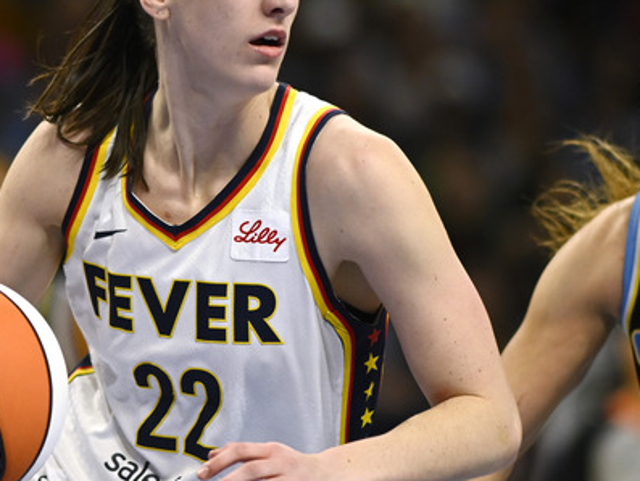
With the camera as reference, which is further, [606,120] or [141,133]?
[606,120]

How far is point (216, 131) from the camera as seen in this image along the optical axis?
7.09 meters

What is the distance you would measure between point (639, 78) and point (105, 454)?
13.4 meters

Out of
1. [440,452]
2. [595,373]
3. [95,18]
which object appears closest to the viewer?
[440,452]

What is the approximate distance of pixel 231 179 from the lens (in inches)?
276

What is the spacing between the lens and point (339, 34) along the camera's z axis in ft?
66.0

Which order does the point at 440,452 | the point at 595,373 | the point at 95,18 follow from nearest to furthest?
1. the point at 440,452
2. the point at 95,18
3. the point at 595,373

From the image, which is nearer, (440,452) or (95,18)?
(440,452)

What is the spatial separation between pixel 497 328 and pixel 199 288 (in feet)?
34.9

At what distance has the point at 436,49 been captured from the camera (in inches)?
798

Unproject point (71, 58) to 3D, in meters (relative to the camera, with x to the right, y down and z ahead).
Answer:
(-0.61, -0.45, 7.53)

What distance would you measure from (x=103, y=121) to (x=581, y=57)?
46.7 ft

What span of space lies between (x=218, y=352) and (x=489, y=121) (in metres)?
13.3

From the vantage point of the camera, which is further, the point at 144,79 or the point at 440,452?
the point at 144,79

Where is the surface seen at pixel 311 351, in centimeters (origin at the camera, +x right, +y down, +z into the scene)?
(-2, 25, 686)

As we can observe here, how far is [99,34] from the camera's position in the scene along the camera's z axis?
24.8 feet

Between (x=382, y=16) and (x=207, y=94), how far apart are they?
13638mm

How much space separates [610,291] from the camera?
8083mm

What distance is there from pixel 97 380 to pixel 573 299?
1436 millimetres

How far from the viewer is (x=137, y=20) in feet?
24.8

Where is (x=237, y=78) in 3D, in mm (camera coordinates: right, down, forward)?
(-183, -361, 6770)

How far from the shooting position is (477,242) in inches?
721

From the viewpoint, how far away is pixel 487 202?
18686mm
